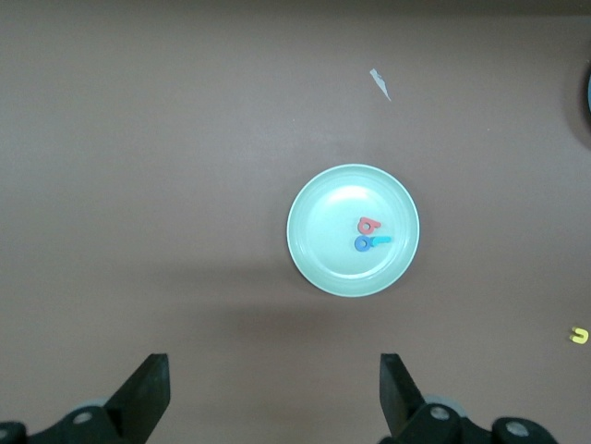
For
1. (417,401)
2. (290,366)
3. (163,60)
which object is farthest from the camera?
(290,366)

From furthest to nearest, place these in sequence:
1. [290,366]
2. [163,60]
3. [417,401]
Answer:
1. [290,366]
2. [163,60]
3. [417,401]

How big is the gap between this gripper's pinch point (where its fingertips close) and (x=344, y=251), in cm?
40.0

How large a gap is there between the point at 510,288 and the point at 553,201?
155 millimetres

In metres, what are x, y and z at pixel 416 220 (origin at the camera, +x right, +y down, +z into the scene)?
(0.176, -0.008, 0.532)

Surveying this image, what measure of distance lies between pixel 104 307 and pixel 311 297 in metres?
0.324

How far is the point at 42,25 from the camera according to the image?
0.518 m

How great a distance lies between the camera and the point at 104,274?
55.1cm

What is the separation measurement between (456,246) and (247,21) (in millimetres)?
470

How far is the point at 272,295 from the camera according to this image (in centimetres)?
56.3

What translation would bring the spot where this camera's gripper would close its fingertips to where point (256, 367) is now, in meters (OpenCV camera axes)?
(-0.057, 0.165, 0.408)

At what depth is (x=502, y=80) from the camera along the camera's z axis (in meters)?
0.549

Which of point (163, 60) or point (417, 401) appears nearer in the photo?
point (417, 401)

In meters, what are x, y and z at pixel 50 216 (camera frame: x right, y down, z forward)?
(-0.378, -0.014, 0.541)

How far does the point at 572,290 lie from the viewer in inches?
22.86

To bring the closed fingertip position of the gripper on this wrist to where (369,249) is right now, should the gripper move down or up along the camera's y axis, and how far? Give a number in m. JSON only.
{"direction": "up", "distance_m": 0.026}

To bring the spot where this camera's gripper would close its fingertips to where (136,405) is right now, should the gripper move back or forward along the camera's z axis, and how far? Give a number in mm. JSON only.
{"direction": "back", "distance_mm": 45}

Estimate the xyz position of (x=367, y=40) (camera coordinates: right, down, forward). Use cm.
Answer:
(10.3, -28.0, 53.6)

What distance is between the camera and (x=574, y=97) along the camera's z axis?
1.821 feet

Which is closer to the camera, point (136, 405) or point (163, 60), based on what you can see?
point (136, 405)

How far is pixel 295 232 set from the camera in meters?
0.538

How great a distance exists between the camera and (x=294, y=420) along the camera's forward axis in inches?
22.90

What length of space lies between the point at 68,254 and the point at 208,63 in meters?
0.361

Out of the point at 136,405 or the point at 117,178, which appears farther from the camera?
the point at 117,178

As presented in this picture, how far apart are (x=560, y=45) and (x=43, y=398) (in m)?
0.979

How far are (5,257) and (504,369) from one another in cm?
81.5

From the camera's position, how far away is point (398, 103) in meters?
0.546
